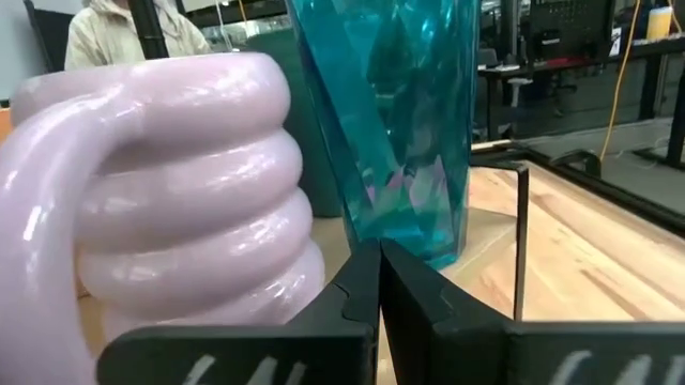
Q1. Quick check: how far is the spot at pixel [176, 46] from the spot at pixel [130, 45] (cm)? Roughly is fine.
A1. 19

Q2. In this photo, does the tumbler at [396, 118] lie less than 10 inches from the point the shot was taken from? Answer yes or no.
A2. Yes.

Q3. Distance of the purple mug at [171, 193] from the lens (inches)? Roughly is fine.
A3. 4

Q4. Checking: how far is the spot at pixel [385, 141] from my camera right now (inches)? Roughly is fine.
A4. 6

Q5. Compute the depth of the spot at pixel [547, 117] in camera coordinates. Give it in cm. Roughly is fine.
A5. 389

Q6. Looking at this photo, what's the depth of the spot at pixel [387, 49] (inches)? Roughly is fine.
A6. 5

